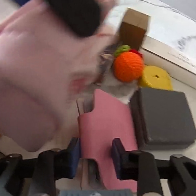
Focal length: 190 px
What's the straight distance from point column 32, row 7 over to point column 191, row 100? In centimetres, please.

I get 29 centimetres.

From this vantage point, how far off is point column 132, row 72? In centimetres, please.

Maybe 25 centimetres.

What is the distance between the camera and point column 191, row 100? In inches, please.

Close to 11 inches.

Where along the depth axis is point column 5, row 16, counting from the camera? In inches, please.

That's 12 inches.

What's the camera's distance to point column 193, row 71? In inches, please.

It's about 11 inches away.

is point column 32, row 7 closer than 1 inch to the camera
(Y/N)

N

